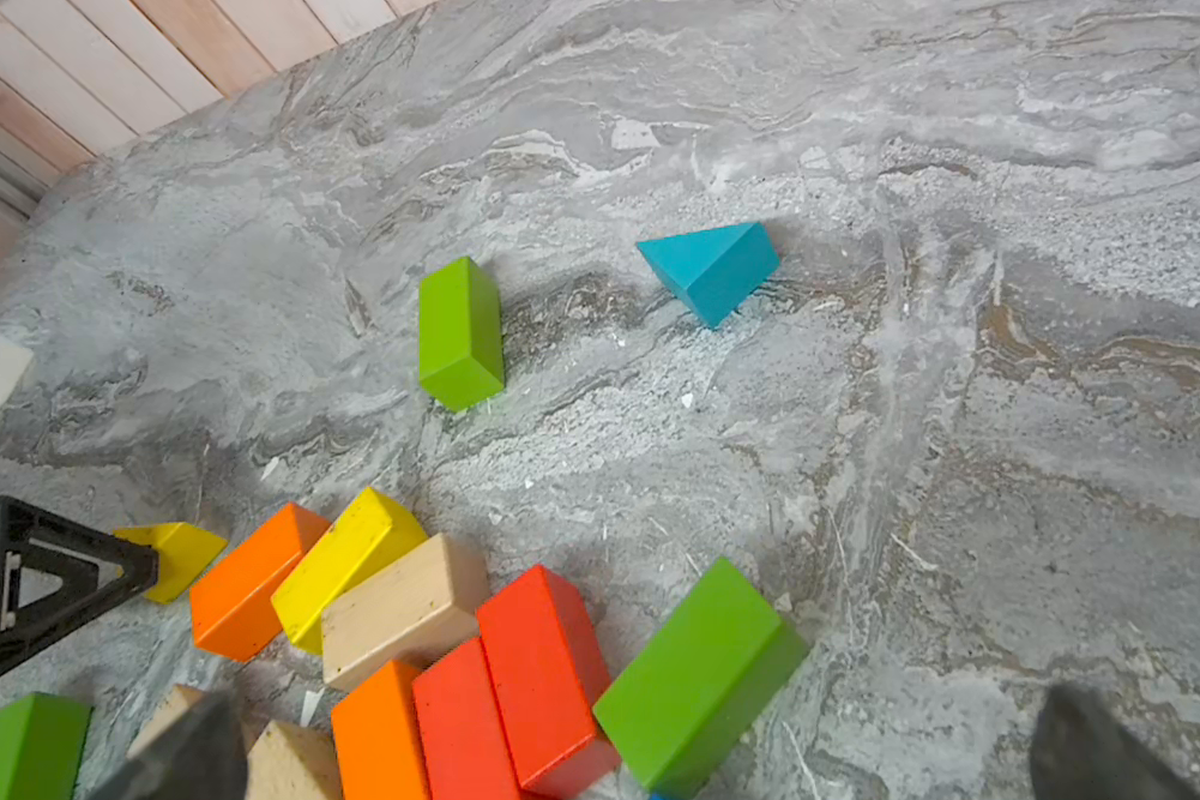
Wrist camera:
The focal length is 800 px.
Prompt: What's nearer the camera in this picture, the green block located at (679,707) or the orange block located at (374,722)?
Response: the green block

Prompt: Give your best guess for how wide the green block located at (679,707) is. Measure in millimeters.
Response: 38 mm

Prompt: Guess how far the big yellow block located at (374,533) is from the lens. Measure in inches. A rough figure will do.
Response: 13 in

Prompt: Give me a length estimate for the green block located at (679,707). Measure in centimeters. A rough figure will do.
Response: 6 cm

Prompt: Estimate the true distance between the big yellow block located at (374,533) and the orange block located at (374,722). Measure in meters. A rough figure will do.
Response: 0.07 m

